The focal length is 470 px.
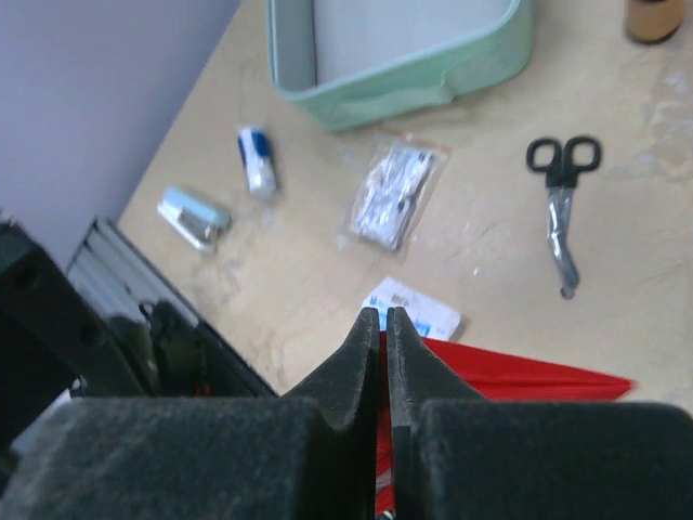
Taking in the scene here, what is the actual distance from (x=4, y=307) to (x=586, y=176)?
0.41 m

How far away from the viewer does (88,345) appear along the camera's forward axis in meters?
0.19

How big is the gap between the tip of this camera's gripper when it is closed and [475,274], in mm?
306

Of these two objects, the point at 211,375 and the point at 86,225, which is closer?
the point at 211,375

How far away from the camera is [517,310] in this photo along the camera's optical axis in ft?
1.35

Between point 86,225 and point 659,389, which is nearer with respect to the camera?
point 659,389

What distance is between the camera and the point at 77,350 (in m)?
0.18

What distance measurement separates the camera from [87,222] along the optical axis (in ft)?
2.33

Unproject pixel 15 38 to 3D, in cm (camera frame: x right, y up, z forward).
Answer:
(-35.5, 23.9, 54.0)

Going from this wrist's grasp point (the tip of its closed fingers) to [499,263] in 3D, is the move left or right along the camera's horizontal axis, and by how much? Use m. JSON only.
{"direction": "right", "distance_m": 0.130}

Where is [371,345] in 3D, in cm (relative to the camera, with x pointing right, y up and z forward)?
(0.6, -1.9, 10.7)

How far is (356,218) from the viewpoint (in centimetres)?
49.9

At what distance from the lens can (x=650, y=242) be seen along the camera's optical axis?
14.37 inches

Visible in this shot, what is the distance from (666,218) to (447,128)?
0.712ft

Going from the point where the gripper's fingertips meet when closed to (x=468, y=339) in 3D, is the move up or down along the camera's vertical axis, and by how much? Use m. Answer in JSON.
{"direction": "down", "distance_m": 0.056}

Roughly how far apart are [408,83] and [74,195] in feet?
1.63

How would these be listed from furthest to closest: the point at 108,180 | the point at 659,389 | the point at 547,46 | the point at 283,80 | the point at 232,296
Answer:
the point at 108,180 > the point at 232,296 > the point at 283,80 > the point at 547,46 > the point at 659,389

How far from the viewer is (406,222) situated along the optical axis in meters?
0.47

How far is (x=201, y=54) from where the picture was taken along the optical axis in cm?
68.7

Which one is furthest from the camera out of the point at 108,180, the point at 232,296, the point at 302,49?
the point at 108,180

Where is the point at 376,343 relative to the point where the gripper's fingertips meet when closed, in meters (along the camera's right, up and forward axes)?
(-0.005, -0.002, -0.040)

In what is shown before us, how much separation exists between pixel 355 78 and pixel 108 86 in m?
0.37

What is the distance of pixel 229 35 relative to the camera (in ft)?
2.14

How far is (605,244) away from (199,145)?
20.12 inches

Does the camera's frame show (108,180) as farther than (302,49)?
Yes

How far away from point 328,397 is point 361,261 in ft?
1.38

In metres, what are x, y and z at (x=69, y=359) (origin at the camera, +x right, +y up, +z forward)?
(-0.103, -0.037, 0.184)
